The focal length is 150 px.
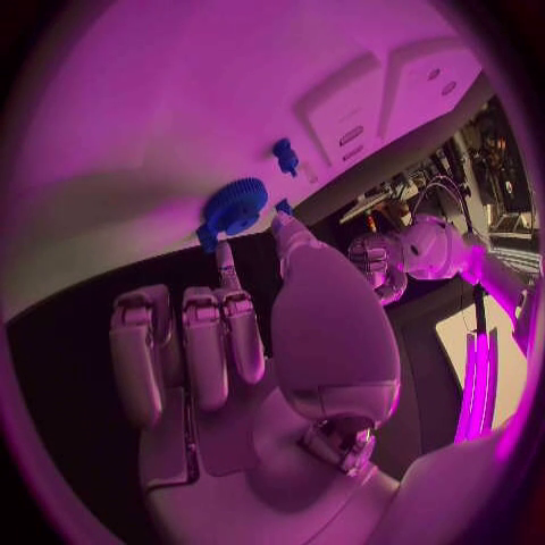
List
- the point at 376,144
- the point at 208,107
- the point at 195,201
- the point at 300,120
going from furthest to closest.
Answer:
the point at 376,144 > the point at 195,201 > the point at 300,120 > the point at 208,107

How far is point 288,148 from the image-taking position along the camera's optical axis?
0.091m

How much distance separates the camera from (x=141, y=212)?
0.242 ft

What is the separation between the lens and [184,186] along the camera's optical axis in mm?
81

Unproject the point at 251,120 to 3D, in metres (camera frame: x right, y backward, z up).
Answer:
(-0.009, -0.063, 0.062)

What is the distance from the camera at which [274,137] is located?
0.083 metres

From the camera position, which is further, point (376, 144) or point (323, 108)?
point (376, 144)

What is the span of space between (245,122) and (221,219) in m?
0.076

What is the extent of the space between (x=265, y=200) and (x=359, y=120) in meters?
0.097

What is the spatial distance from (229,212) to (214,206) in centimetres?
1.5

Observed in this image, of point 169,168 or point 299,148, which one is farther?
point 299,148

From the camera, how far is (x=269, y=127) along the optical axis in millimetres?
73

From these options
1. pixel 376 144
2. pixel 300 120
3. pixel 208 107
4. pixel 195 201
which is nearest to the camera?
pixel 208 107

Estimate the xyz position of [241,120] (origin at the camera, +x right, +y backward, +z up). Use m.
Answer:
(-0.013, -0.060, 0.059)

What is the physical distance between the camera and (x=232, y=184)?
107mm

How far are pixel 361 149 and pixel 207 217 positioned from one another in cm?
17.3

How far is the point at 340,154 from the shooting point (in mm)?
125

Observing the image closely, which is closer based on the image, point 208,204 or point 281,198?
point 208,204

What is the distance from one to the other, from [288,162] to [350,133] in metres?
0.062

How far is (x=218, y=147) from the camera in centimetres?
6.9

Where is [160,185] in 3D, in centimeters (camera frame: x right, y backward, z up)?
(-5.9, -6.7, 3.8)

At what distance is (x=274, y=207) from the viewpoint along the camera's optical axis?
20.7 centimetres

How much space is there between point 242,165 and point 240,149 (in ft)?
0.050
